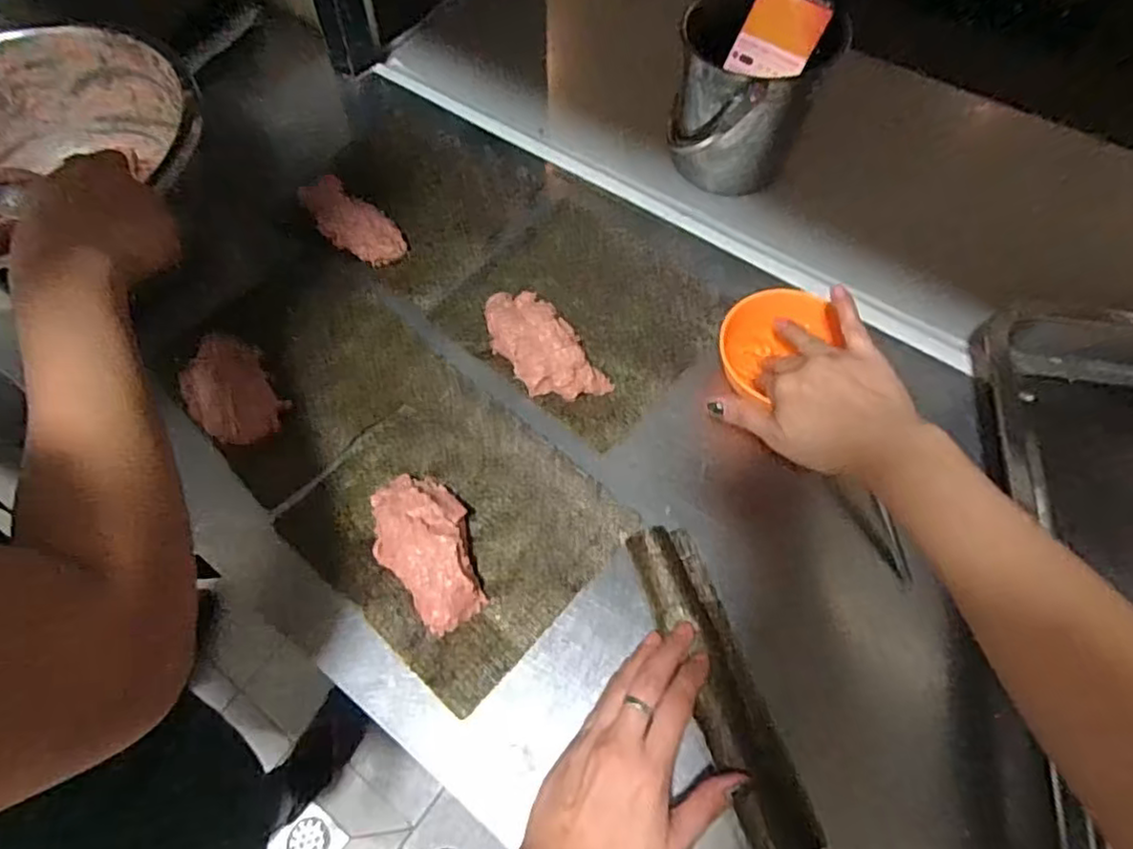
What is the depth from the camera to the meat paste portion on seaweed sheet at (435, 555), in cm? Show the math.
Edge pixels: (384, 484), (478, 613)
Real size across the line of sight ≈ 11.3 cm
Apparent size = √((478 − 384)² + (613 − 484)²) = 160 px
Focal length ≈ 670 px
Distance = focal length × real size ÷ apparent size = 670 × 11.3 ÷ 160 = 47.3 cm
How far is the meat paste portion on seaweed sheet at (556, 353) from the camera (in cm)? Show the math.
Edge pixels: (495, 293), (582, 395)
Real size across the line of sight ≈ 11.0 cm
Apparent size = √((582 − 495)² + (395 − 293)²) = 134 px
Distance = focal length × real size ÷ apparent size = 670 × 11.0 ÷ 134 = 55.0 cm
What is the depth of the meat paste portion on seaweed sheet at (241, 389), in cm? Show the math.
Edge pixels: (202, 338), (261, 440)
Real size across the line of sight ≈ 9.7 cm
Apparent size = √((261 − 202)² + (440 − 338)²) = 118 px
Distance = focal length × real size ÷ apparent size = 670 × 9.7 ÷ 118 = 55.1 cm
